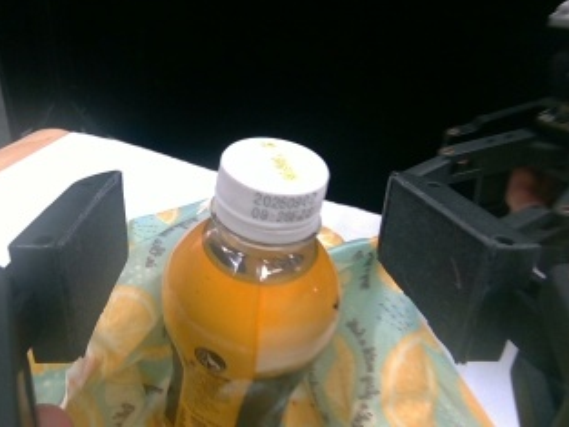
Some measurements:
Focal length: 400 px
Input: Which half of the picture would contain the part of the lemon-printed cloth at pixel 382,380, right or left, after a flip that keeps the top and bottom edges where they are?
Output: left
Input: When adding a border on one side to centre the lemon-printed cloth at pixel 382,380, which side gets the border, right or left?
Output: right
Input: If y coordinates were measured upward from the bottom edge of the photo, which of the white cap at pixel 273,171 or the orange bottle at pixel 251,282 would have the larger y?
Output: the white cap
